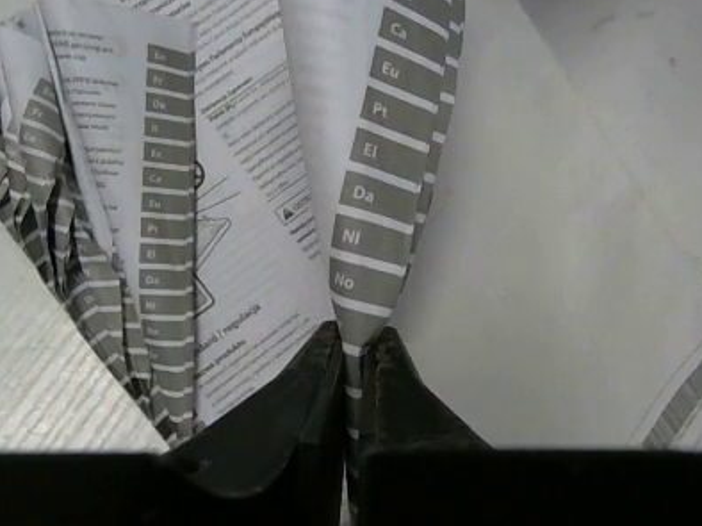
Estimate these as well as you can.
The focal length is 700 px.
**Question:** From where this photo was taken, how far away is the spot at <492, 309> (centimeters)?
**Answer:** about 26.0 centimeters

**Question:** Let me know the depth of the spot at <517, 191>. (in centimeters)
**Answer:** about 27.6 centimeters

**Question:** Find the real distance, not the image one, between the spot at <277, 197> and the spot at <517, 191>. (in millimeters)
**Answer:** about 95 millimeters

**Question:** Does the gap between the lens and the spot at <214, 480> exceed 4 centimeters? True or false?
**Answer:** true

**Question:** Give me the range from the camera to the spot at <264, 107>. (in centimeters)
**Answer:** about 26.8 centimeters

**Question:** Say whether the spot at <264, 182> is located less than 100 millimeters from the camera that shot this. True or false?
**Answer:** false

